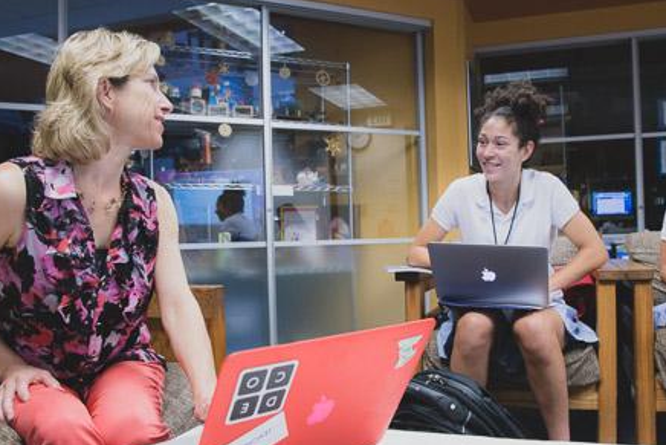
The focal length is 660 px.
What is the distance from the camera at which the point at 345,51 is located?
490 centimetres

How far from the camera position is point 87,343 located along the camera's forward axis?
1326mm

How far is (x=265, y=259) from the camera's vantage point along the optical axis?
14.4 ft

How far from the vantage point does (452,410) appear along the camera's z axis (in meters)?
1.50

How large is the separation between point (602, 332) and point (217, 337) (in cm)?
120

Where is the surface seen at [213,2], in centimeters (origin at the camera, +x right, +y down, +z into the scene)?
(-76, -140, 434)

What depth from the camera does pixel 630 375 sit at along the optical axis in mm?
2442

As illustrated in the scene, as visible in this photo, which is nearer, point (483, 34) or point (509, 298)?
point (509, 298)

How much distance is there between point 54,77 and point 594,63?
5.35 meters

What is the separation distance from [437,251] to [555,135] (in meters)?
4.26

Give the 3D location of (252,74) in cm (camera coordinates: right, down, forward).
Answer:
(-53, -99, 449)

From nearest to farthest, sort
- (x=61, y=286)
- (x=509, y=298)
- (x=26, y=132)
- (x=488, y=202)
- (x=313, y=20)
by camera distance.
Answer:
1. (x=61, y=286)
2. (x=509, y=298)
3. (x=488, y=202)
4. (x=26, y=132)
5. (x=313, y=20)

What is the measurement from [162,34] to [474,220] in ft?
9.13

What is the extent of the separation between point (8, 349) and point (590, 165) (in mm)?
5257

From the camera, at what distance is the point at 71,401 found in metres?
1.19

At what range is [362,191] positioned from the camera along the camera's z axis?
4955 millimetres

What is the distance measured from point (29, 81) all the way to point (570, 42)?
13.1ft

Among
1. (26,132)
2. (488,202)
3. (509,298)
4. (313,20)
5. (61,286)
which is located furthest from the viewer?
(313,20)

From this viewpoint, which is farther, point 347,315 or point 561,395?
point 347,315

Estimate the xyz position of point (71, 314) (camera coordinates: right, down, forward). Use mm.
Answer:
(-500, 176, 1291)

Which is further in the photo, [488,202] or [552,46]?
[552,46]

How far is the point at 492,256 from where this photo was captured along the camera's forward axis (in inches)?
73.5

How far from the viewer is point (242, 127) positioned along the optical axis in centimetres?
441
